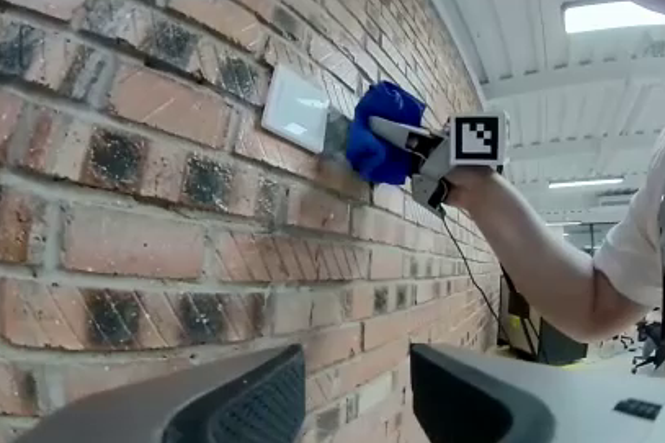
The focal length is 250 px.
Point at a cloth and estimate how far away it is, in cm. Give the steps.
Position in the image: (381, 162)
Opposite edges: (371, 182), (395, 85)
Span in the image = √((395 - 371)² + (182 - 85)²) = 100 px
Actual span ≈ 14.9 cm
Depth = focal length × actual span / span in the image = 250 × 14.9 / 100 = 37.2 cm
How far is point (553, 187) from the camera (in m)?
3.414
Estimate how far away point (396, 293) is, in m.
0.475
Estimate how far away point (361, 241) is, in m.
0.392
